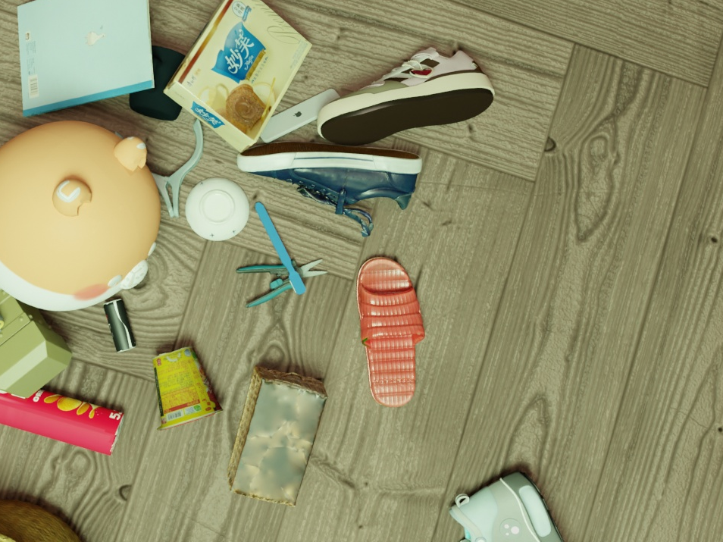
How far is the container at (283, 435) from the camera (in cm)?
107.8
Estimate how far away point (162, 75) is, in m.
1.03
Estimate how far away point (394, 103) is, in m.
1.06
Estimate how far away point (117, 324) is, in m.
1.09
